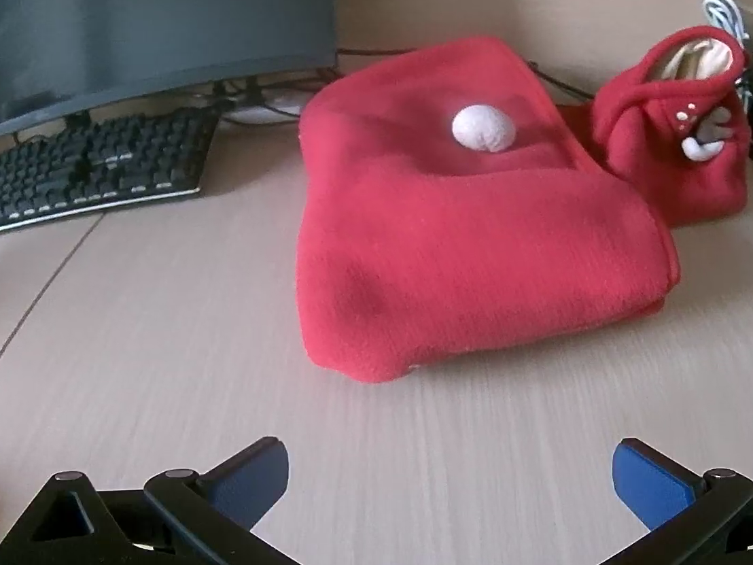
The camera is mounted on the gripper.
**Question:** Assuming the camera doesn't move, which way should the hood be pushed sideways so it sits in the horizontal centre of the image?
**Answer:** Left.

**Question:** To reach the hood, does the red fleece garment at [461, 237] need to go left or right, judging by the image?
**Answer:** Right.

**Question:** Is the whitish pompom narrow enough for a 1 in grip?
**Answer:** No.

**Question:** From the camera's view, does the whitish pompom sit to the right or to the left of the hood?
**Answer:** Left.

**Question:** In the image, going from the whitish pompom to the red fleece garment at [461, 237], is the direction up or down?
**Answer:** Down.

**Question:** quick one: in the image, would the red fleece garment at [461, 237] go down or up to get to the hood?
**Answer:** Up.

